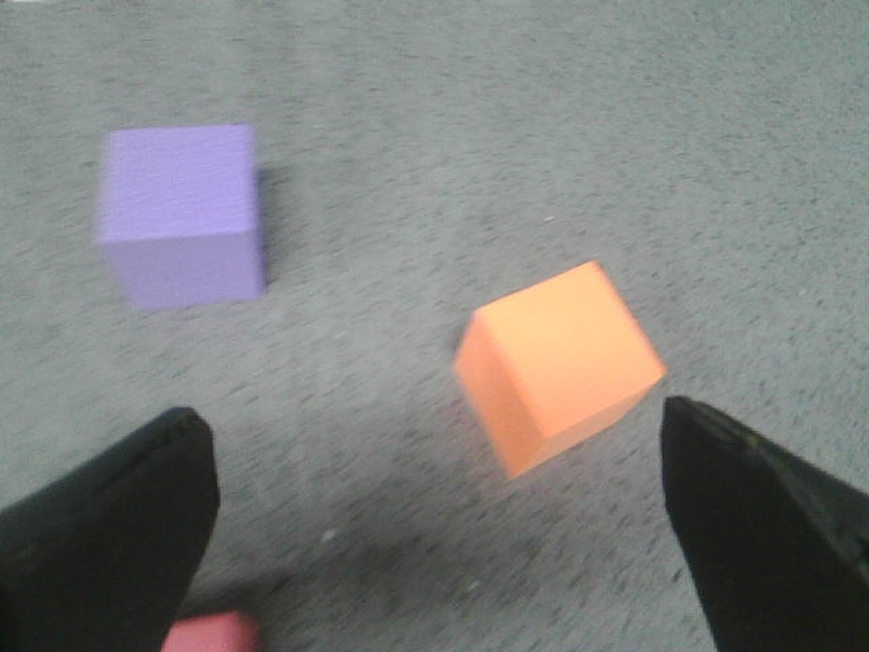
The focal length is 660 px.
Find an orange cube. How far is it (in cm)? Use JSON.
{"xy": [560, 361], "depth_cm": 26.4}
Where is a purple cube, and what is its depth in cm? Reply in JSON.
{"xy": [181, 212], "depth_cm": 27.7}
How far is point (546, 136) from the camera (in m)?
0.40
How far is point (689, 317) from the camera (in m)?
0.35
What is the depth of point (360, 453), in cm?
29.7
